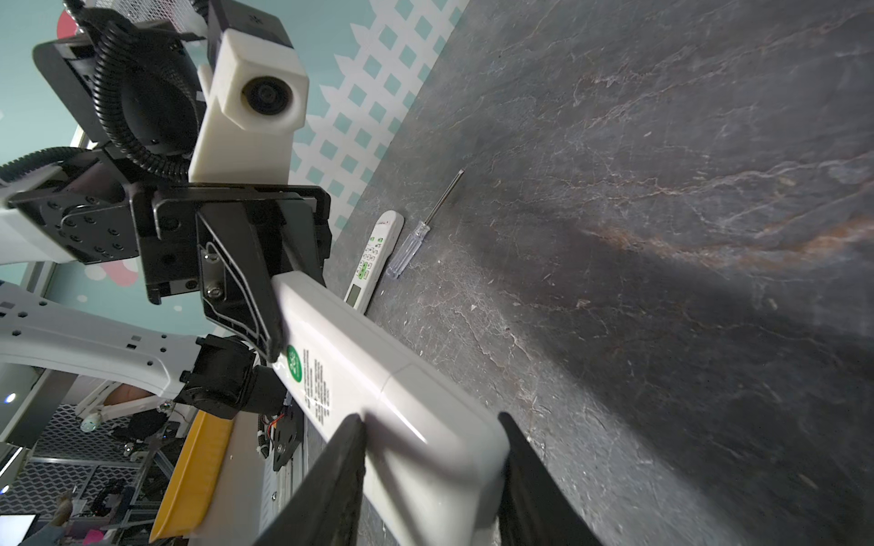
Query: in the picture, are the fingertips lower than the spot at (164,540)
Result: no
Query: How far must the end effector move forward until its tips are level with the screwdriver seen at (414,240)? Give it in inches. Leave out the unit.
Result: 10.9
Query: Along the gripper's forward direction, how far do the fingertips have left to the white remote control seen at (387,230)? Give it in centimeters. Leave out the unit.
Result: 31.9
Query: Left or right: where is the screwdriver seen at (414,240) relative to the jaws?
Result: left
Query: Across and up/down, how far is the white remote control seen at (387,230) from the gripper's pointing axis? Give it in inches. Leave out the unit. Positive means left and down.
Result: [2.0, 2.4]
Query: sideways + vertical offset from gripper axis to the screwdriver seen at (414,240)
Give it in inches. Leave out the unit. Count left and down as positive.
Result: [0.6, 2.2]
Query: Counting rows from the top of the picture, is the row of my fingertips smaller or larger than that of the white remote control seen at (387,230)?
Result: larger
